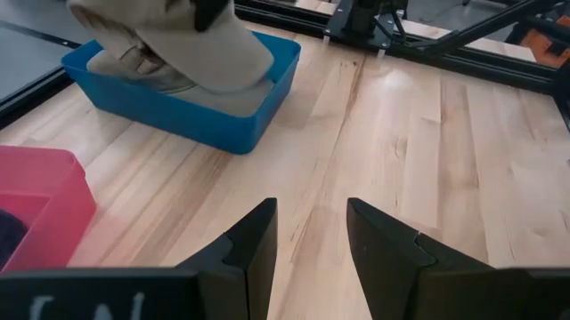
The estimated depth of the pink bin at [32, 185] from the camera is 280 mm.
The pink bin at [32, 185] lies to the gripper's left.
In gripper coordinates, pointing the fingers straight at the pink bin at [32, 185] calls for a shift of 261 mm to the left and 61 mm down.
